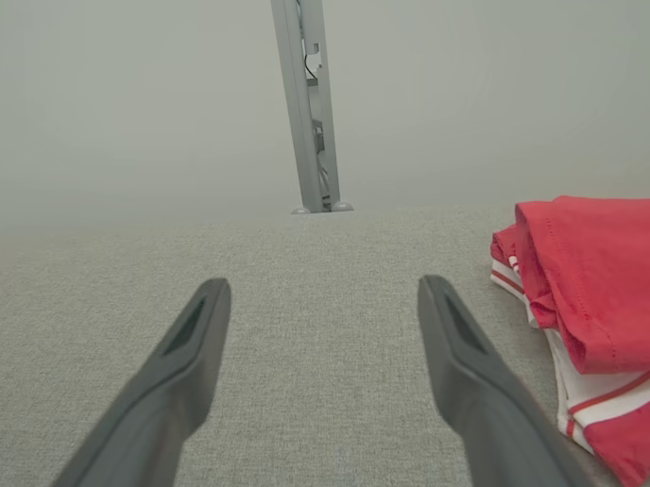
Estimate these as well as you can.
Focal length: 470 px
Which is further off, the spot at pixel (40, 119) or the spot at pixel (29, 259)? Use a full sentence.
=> Of the spot at pixel (40, 119) and the spot at pixel (29, 259), the more distant from the viewpoint is the spot at pixel (40, 119).
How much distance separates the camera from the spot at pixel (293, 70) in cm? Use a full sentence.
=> The distance between the camera and the spot at pixel (293, 70) comes out to 72.5 cm.
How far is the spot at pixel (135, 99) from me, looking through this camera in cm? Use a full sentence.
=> Along the camera's viewing axis, the spot at pixel (135, 99) is 75.9 cm out.
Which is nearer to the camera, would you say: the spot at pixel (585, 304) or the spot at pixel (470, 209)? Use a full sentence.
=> Of the spot at pixel (470, 209) and the spot at pixel (585, 304), the one nearer the lens is the spot at pixel (585, 304).
